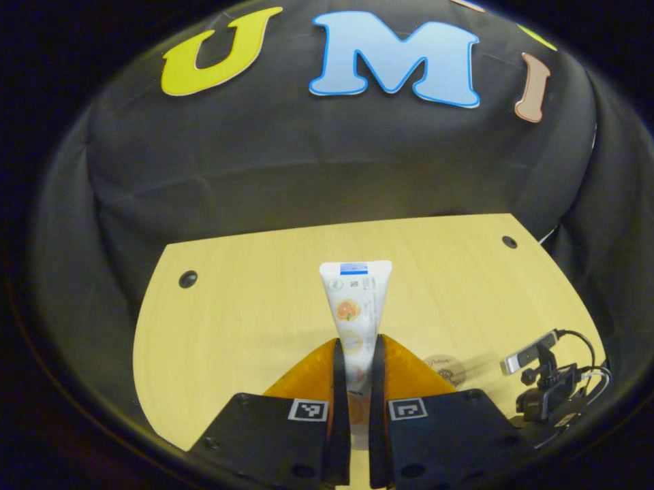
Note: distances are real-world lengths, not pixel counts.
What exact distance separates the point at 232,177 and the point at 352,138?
276mm

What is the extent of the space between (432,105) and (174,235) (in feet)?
2.512

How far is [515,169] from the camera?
0.381 meters

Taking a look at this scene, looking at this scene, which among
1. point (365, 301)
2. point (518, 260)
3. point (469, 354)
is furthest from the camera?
point (518, 260)

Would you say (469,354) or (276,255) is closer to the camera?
(469,354)

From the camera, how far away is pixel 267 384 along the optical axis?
275mm

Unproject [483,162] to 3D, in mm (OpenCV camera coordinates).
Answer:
(374, -237, 396)

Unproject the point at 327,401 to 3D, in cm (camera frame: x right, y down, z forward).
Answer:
(-0.2, 7.0, 6.5)

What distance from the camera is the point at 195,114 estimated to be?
31.4 cm

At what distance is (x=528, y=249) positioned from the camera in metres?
0.416

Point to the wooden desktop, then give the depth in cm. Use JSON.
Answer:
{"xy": [244, 320], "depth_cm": 37.3}

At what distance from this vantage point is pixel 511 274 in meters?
0.377

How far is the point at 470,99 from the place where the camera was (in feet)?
0.958

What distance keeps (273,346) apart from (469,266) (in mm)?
454

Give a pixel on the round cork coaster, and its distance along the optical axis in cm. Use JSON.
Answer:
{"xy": [447, 369], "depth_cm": 26.7}

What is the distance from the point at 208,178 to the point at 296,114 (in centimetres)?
25.3

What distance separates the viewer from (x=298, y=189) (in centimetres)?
47.0

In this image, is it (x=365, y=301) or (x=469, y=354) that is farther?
(x=469, y=354)

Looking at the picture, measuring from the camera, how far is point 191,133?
13.49 inches

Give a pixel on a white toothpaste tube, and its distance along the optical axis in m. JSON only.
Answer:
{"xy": [355, 307], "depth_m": 0.106}
